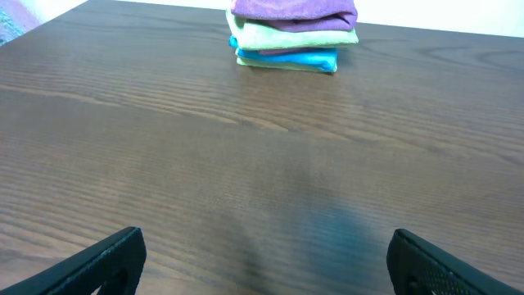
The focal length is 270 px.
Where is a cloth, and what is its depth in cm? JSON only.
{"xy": [259, 37], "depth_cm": 34.5}
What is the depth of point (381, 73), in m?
0.408
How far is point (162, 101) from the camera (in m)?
0.356
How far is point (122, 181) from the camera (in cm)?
26.6
